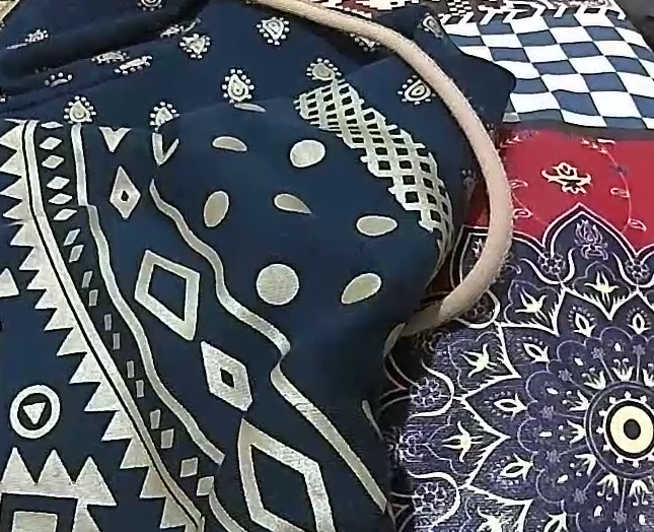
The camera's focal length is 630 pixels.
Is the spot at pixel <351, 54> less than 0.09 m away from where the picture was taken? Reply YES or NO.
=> NO
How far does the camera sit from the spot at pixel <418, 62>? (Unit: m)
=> 0.160 m
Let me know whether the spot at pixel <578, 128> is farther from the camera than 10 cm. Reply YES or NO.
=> YES
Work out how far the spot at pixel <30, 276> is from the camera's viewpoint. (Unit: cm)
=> 13.4 cm
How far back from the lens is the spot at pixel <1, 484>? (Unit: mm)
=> 113 mm
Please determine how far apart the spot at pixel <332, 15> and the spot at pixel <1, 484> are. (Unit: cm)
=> 15.8 cm
